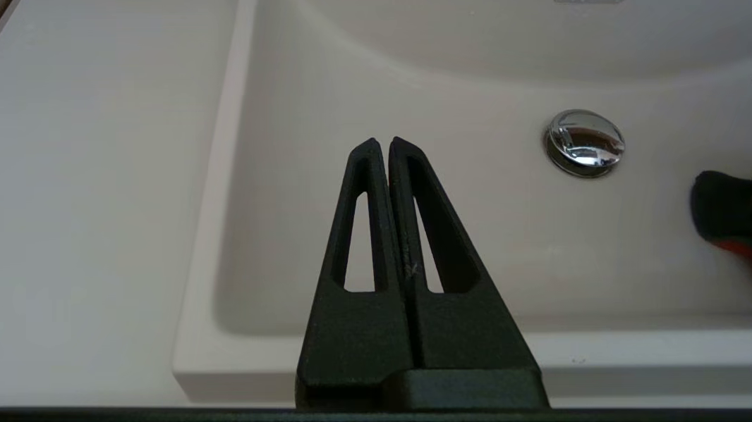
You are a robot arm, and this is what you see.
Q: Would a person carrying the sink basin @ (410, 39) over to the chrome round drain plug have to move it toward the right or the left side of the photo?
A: right
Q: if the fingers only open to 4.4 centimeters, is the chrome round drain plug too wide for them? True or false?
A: true
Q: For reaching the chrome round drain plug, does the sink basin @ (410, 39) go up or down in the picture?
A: down
